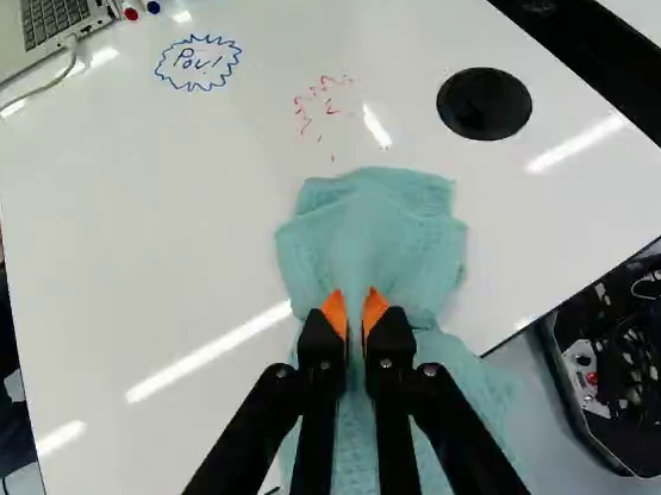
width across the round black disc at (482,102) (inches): 4
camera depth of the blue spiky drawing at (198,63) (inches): 13
